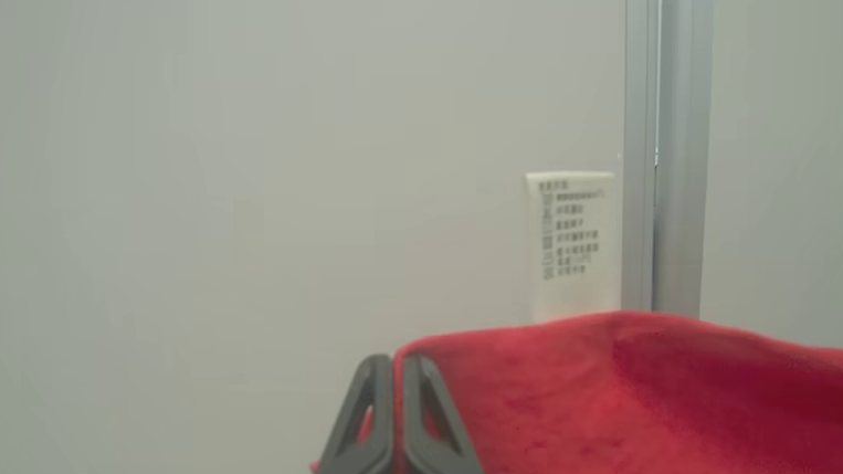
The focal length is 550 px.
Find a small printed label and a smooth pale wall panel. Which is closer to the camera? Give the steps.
Small printed label: at (571, 244), depth ≈ 43.1 cm
Smooth pale wall panel: at (31, 244), depth ≈ 37.5 cm
Comparison: 37.5 < 43.1
Closer: smooth pale wall panel
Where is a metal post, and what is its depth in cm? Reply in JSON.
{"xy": [667, 109], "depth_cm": 43.2}
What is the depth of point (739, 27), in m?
0.424
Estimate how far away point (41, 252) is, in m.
0.377
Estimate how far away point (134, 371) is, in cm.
39.7
